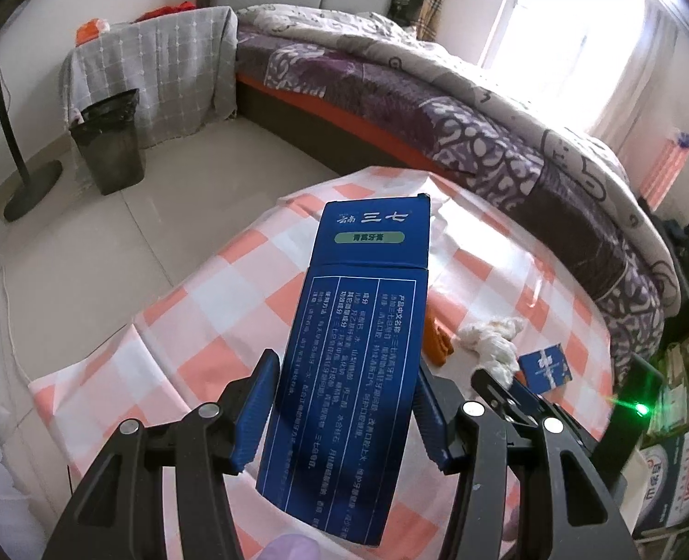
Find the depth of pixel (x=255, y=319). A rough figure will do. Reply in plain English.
Measured from the camera, pixel (x=255, y=319) is 0.26 m away.

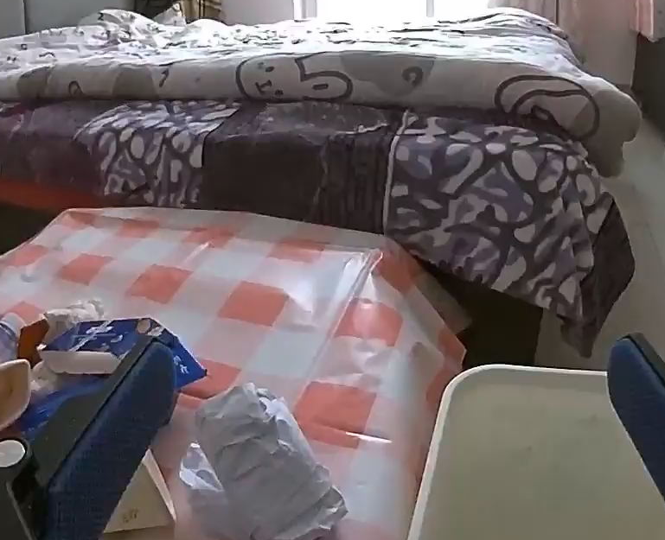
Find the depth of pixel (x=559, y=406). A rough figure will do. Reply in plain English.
Measured from the camera, pixel (x=559, y=406) is 0.39 m away.

